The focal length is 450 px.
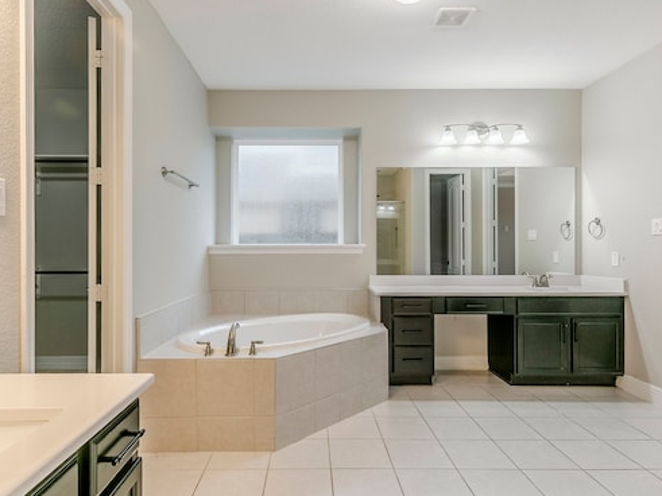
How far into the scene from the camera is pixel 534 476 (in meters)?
2.25

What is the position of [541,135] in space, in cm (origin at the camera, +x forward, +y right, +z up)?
(422, 191, 102)

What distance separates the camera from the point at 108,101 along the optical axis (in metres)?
2.16

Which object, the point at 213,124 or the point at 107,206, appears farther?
the point at 213,124

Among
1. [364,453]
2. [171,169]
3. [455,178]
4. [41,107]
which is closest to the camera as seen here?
[364,453]

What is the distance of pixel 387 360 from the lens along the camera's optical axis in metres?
3.38

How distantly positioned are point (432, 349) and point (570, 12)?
2.45 metres

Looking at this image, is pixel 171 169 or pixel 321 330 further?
pixel 321 330

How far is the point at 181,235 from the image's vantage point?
10.4 ft

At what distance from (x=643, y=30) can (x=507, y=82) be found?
1.07 m

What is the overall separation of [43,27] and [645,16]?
366 centimetres

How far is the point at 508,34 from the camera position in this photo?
121 inches

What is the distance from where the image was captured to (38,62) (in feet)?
9.87

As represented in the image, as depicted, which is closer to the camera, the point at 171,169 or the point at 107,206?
the point at 107,206

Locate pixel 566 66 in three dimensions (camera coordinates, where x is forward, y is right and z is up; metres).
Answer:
(3.66, 1.85, 1.43)

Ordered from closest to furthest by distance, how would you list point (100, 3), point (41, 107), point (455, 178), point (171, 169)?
point (100, 3) → point (171, 169) → point (41, 107) → point (455, 178)

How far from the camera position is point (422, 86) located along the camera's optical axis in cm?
408

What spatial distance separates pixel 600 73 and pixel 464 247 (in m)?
1.77

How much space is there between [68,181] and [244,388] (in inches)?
93.4

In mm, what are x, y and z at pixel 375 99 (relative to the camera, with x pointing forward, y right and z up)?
(4137, 397, 1354)

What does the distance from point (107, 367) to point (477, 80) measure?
11.7ft

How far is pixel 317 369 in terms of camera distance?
2748 mm

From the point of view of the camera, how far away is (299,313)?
4062 mm
